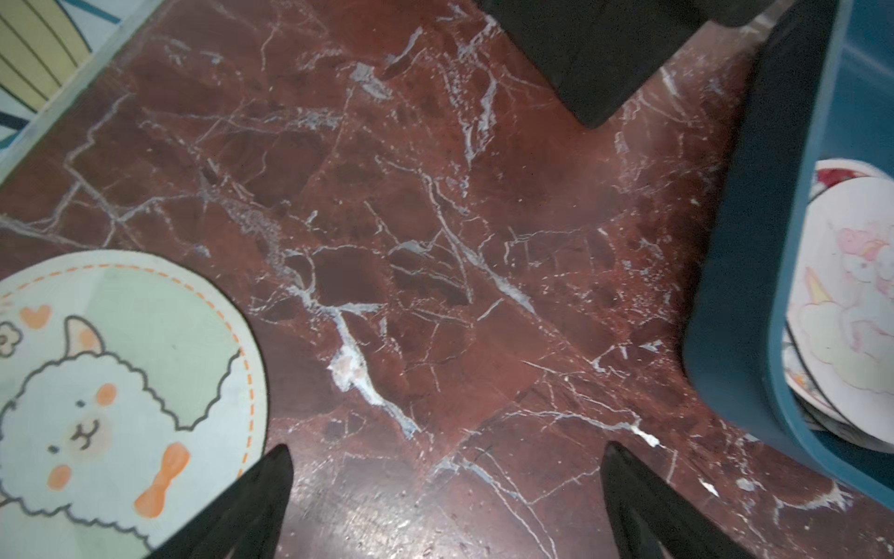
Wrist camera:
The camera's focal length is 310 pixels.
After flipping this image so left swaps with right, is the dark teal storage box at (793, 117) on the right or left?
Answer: left
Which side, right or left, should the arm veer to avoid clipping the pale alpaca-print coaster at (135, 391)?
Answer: right
